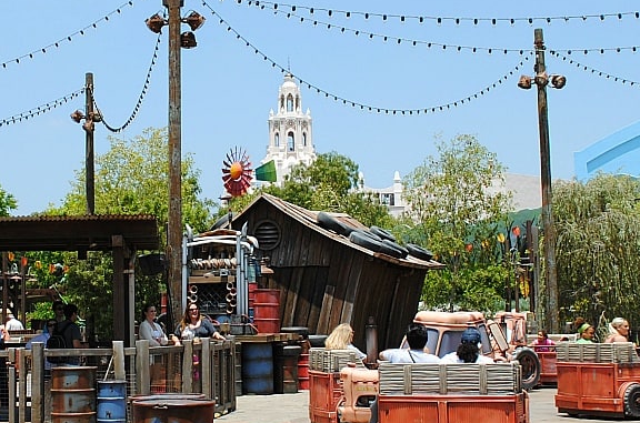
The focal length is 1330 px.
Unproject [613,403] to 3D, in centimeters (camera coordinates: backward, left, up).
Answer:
(-2278, -483, -316)

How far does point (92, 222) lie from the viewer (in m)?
21.6

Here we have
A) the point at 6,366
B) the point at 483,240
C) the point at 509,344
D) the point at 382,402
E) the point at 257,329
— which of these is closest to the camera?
the point at 382,402

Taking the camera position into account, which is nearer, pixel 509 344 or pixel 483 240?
pixel 509 344

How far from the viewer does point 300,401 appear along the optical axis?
25694mm

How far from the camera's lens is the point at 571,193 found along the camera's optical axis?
48.9m

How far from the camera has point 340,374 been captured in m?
17.3

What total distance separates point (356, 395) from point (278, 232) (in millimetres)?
18805

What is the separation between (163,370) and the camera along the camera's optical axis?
20426mm

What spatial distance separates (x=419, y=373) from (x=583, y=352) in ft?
30.0

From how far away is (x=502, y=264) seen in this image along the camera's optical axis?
55.6 metres

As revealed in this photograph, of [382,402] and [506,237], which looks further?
[506,237]

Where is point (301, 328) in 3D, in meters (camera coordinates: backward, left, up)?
(-33.99, 0.48, -2.93)

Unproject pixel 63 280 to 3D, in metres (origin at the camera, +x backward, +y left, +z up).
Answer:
(-47.59, 9.20, -2.49)

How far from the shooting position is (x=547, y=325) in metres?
35.0

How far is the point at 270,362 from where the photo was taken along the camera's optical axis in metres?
27.4

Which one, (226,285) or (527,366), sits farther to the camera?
(226,285)

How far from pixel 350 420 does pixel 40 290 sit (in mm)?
28838

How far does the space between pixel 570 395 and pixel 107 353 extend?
814 centimetres

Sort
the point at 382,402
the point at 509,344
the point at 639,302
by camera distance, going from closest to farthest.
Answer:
the point at 382,402 → the point at 509,344 → the point at 639,302

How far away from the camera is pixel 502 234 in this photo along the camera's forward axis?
66.8 m

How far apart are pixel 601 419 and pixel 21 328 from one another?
508 inches

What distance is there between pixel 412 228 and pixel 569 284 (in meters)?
10.9
